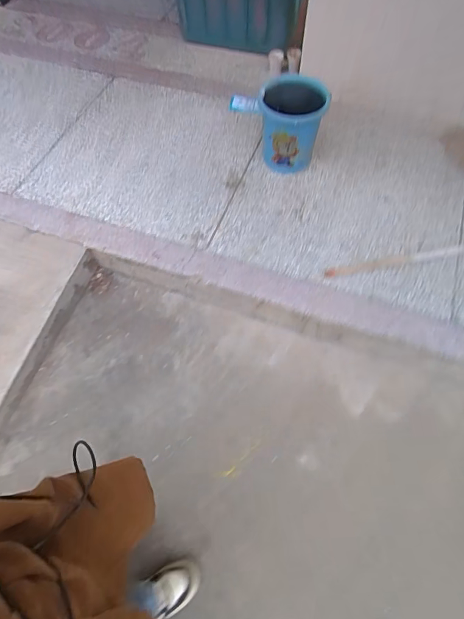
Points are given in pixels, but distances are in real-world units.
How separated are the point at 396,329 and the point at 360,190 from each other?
0.562 m

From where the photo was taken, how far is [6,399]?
1121 mm

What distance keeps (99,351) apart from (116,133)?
910mm

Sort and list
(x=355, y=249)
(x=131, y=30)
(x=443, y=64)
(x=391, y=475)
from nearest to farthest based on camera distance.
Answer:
(x=391, y=475)
(x=355, y=249)
(x=443, y=64)
(x=131, y=30)

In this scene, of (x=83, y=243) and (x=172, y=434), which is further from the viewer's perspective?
(x=83, y=243)

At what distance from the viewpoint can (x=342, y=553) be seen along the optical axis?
0.952 meters

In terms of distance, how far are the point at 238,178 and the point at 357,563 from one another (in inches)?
49.65

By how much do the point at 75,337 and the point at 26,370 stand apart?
0.186 m

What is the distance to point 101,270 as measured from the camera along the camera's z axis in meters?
1.391

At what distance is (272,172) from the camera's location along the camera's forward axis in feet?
4.752

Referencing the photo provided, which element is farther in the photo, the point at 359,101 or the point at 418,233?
the point at 359,101

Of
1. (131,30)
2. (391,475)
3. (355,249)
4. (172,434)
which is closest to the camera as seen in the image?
(391,475)

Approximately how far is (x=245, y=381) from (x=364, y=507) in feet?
1.559

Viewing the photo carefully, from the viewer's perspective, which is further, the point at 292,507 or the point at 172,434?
the point at 172,434

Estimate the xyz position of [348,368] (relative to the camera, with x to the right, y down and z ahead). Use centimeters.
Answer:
(35.7, 18.0, 117.3)

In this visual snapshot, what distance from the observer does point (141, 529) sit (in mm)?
645

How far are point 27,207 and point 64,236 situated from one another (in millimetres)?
210

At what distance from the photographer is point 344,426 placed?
110.3 cm

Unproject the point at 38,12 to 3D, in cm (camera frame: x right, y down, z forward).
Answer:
(-103.8, -159.3, 205.9)

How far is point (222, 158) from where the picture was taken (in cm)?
150.0

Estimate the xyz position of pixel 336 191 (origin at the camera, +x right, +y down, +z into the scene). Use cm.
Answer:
(38.4, -43.5, 141.0)

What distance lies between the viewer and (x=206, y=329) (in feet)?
4.294

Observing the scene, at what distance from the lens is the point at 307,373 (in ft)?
3.935
